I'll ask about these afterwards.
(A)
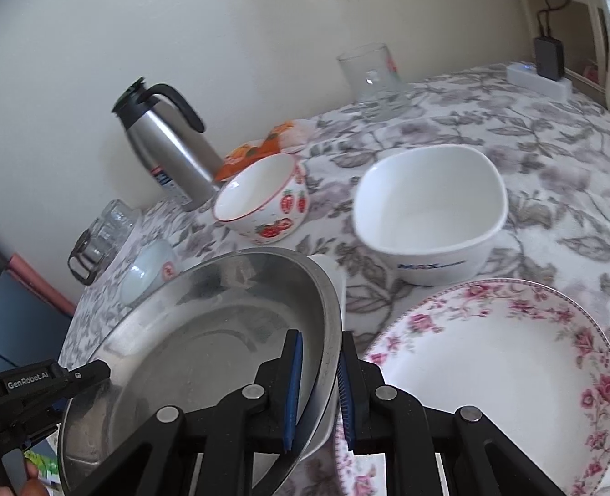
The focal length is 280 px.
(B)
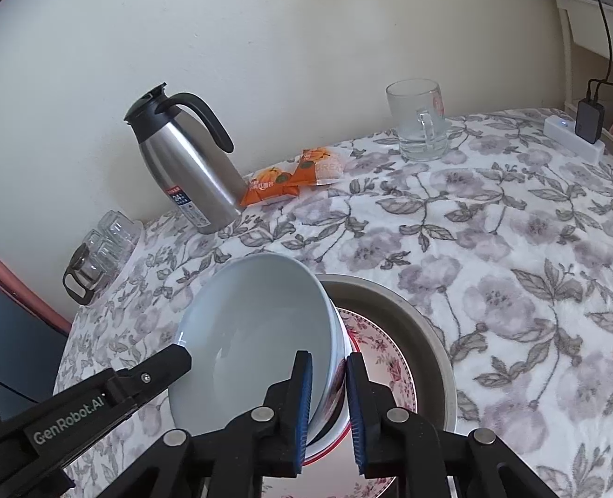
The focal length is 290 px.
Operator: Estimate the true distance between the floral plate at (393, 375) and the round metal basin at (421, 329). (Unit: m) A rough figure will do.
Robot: Going straight from the floral plate at (393, 375) to the round metal basin at (421, 329) covers 0.04 meters.
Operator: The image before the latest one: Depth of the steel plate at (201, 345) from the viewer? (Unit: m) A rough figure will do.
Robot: Looking through the camera, the steel plate at (201, 345) is about 0.19 meters away.
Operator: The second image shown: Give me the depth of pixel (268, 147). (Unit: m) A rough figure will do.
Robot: The distance between the lens and pixel (268, 147) is 0.57 meters.
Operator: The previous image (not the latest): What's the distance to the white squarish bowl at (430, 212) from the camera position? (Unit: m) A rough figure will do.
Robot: The camera sees the white squarish bowl at (430, 212) at a depth of 0.24 meters.
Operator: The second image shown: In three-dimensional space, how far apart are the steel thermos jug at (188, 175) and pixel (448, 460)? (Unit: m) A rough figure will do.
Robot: Pixel (448, 460) lies at a distance from the steel thermos jug at (188, 175) of about 0.47 meters.
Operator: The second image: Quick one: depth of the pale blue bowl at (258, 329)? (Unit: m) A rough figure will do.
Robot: The distance from the camera to the pale blue bowl at (258, 329) is 0.16 meters.
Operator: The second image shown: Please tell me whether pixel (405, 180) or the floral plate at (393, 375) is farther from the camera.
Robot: Of pixel (405, 180) and the floral plate at (393, 375), the more distant from the viewpoint is pixel (405, 180).
